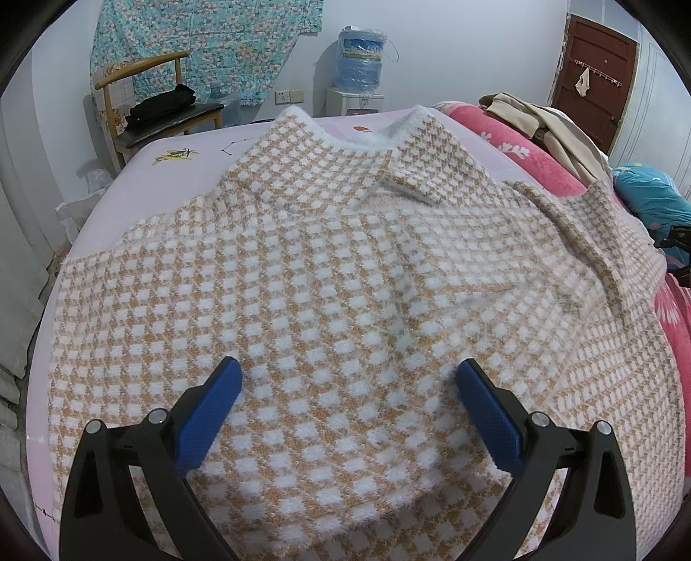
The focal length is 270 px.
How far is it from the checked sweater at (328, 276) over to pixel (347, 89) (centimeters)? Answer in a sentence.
In the real scene, the checked sweater at (328, 276) and pixel (347, 89) are separated by 148.5 centimeters, point to point.
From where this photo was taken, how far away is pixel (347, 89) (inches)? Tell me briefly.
The depth of pixel (347, 89) is 45.0 inches.
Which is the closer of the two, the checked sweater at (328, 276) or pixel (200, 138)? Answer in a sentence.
Between the checked sweater at (328, 276) and pixel (200, 138), the lens is nearest to the checked sweater at (328, 276).
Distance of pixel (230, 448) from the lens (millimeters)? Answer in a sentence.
From where the picture was taken, pixel (230, 448) is about 77 millimeters away.
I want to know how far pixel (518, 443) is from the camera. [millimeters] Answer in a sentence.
Relative to the camera, pixel (518, 443) sits at a depth of 53 millimeters.
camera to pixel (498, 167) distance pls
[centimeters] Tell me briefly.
The distance between the lens and pixel (498, 167) is 28.2 centimeters.
